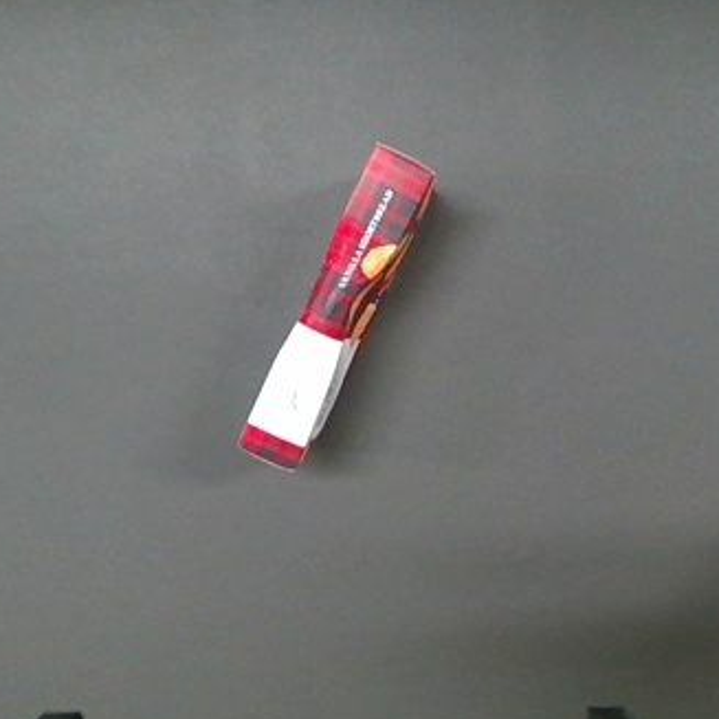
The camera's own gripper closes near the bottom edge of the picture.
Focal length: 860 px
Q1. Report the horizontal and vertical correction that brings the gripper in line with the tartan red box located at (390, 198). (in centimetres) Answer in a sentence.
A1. The move is 1.3 cm to the right and 13.9 cm up.

